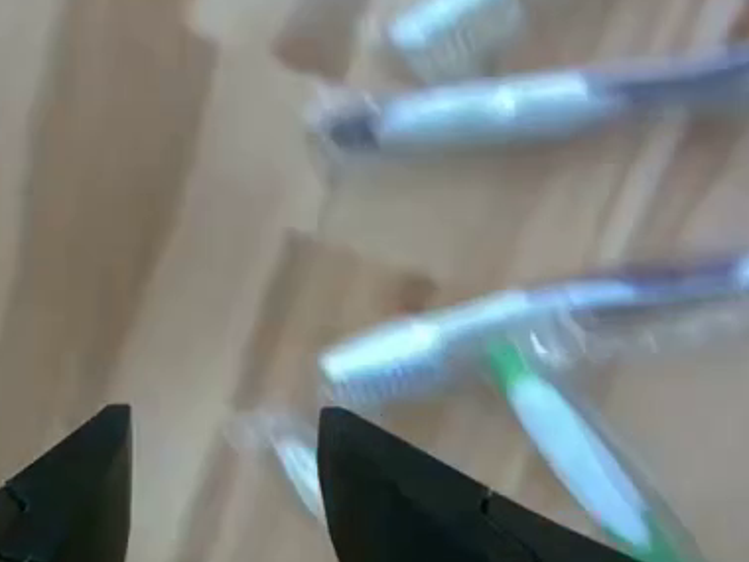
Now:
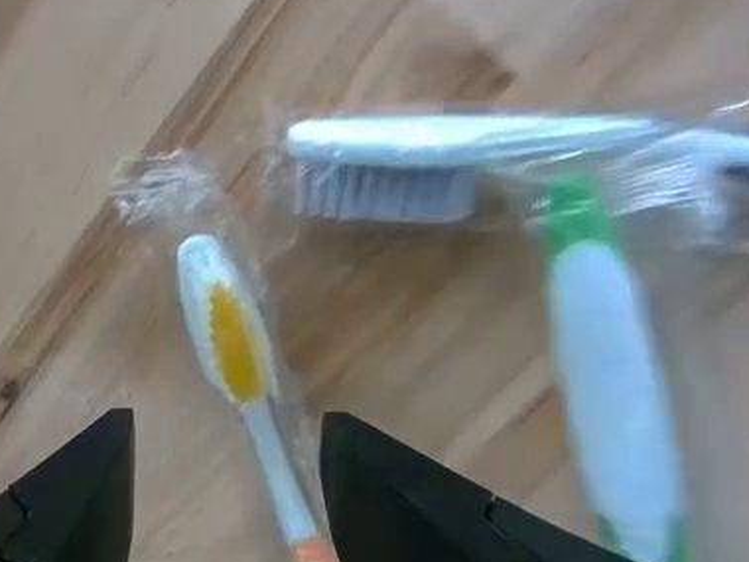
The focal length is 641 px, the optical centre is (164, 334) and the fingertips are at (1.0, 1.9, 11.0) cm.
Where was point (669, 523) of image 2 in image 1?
[655, 532]
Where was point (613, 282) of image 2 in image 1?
[548, 399]
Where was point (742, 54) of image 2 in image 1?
[555, 242]
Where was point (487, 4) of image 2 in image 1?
[404, 251]
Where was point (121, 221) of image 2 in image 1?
[232, 451]
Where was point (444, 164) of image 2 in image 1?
[424, 352]
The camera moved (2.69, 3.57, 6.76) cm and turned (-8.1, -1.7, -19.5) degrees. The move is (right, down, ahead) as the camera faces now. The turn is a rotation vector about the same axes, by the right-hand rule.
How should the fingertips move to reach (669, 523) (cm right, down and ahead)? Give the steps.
Match in image 1: (655, 532)
Lens distortion: small
Without the rotation = (655, 532) rotated by (8.1, 1.7, 19.5) degrees = (583, 590)
Shift in x = 583 − 669 = -86 px
Pixels from centre = 583 − 164 = 419 px
Depth = (focal length × move right − pixels from centre × move ahead) ÷ shift = (641 × 2.69 − 419 × 6.76) ÷ (-86) = (1724.29 − 2832.44) ÷ (-86) = -1108.15 ÷ (-86) = 12.9 cm
Right of the camera ≈ 10.3 cm
Down from the camera ≈ 3.9 cm
Offset = (right, down, depth) − fingertips = (10.3, 3.9, 12.9) − (1.0, 1.9, 11.0) = (9.3, 2.0, 1.9) cm
Between the fingers? no
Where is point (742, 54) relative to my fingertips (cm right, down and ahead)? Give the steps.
Match in image 1: (555, 242)
Lens distortion: small
Without the rotation = (555, 242) rotated by (8.1, 1.7, 19.5) degrees = (612, 292)
Shift in y = 292 − 54 = 238 px
Pixels from centre = 292 − 334 = -42 px
Depth = (focal length × move down − pixels from centre × move ahead) ÷ shift = (641 × 3.57 − (-42) × 6.76) ÷ 238 = (2288.37 − (-283.92)) ÷ 238 = 2572.29 ÷ 238 = 10.8 cm
Right of the camera ≈ 9.9 cm
Down from the camera ≈ -4.8 cm
Offset = (right, down, depth) − fingertips = (9.9, -4.8, 10.8) − (1.0, 1.9, 11.0) = (8.9, -6.7, -0.2) cm
Between the fingers? no
